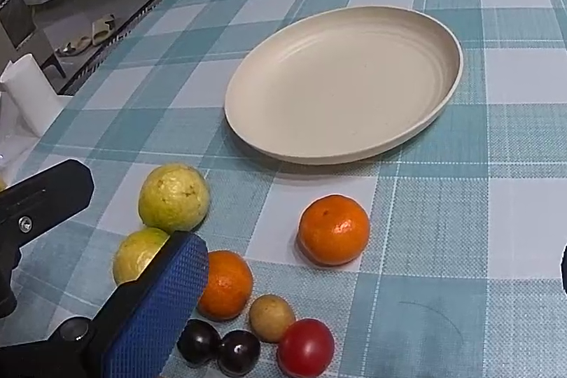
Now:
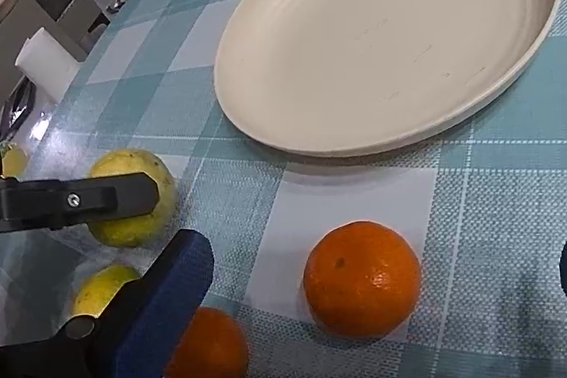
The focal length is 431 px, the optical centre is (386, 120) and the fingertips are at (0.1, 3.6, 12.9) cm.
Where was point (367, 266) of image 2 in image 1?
[342, 215]
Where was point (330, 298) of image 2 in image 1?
[317, 235]
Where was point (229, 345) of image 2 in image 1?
[246, 270]
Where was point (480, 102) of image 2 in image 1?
[406, 135]
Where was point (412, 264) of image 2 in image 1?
[366, 219]
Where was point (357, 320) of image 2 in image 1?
[334, 251]
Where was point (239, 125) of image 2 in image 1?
[248, 141]
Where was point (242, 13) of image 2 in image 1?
[243, 71]
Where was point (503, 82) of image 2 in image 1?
[420, 124]
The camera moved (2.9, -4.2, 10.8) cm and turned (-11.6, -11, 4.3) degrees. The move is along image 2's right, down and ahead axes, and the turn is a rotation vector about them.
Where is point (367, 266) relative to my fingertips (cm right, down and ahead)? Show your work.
Same point in image 1: (342, 215)
Lens distortion: small
With the camera's turn undone = (342, 215) rotated by (11.6, 11, -4.3) degrees = (429, 126)
Disparity in y = 126 - 266 = -140 px
Pixels from centre = 126 - 120 = 6 px
Depth = (focal length * move down - pixels from centre * move ahead) / disparity = (431 * (-4.2) - 6 * 10.8) / (-140) = (-1810.2 - 64.8) / (-140) = -1875 / (-140) = 13.4 cm
Right of the camera: about -0.6 cm
Down from the camera: about 4.7 cm
Offset = (right, down, depth) - fingertips = (-0.6, 4.7, 13.4) - (0.1, 3.6, 12.9) = (-0.7, 1.1, 0.5) cm
Between the fingers? maybe
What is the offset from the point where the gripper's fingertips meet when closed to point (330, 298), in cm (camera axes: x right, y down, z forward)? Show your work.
Same point in image 1: (317, 235)
Lens distortion: large, but it mostly cancels out here
With the camera's turn undone = (317, 235) rotated by (11.6, 11, -4.3) degrees = (407, 146)
Disparity in y = 146 - 298 = -152 px
Pixels from centre = 146 - 120 = 26 px
Depth = (focal length * move down - pixels from centre * move ahead) / disparity = (431 * (-4.2) - 26 * 10.8) / (-152) = (-1810.2 - 280.8) / (-152) = -2091 / (-152) = 13.8 cm
Right of the camera: about -1.9 cm
Down from the camera: about 6.1 cm
Offset = (right, down, depth) - fingertips = (-1.9, 6.1, 13.8) - (0.1, 3.6, 12.9) = (-2.0, 2.5, 0.9) cm
Between the fingers? no
